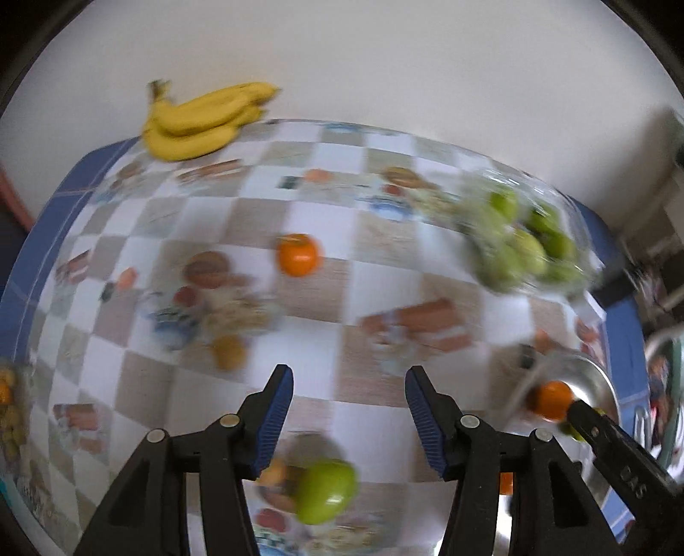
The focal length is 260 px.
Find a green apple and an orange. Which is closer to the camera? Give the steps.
Green apple: at (326, 487), depth: about 13.1 cm
Orange: at (298, 249), depth: about 20.0 cm
Compare the depths: 13.1 < 20.0
Closer: green apple
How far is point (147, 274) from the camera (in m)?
0.210
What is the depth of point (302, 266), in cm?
20.5
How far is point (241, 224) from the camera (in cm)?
24.1
